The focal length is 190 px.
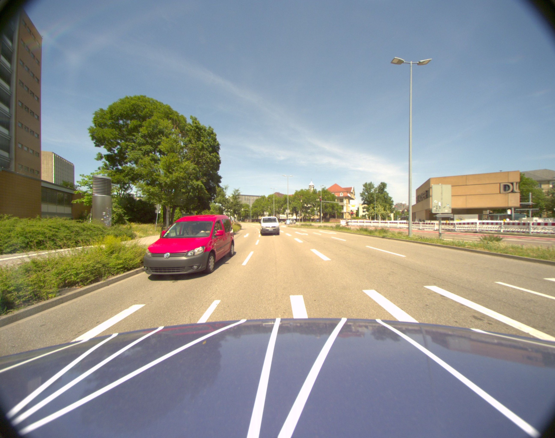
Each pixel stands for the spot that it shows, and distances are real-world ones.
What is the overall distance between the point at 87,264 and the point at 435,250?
1295 cm

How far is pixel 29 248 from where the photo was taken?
8762 millimetres

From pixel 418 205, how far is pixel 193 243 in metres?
45.2

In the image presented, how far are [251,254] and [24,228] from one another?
10.8m

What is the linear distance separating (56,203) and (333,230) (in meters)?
29.9

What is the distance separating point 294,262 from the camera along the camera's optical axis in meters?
7.66

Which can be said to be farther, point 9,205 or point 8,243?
point 9,205

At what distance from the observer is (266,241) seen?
596 inches

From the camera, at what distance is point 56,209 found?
1996cm

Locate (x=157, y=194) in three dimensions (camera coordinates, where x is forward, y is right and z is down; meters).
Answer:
(8.54, -5.30, -1.18)

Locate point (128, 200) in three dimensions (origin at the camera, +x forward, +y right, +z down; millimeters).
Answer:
(32360, -24942, -3357)

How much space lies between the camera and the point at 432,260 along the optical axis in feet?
23.8

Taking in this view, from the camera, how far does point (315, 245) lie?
12.1 metres

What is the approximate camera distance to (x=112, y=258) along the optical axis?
5.92 meters

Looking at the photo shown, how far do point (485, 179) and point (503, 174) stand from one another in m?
1.90

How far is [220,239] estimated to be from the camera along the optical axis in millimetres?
6334

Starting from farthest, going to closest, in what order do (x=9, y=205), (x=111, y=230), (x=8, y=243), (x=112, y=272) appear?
(x=9, y=205), (x=111, y=230), (x=8, y=243), (x=112, y=272)

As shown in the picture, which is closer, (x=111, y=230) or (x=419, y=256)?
(x=419, y=256)

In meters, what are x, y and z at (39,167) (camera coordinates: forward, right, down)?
(38.00, -46.57, -10.44)

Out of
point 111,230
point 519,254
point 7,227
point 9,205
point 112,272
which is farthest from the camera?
point 9,205

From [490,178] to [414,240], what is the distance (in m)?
26.2

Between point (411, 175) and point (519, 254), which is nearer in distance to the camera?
point (519, 254)

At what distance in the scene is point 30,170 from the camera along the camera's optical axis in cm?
3561
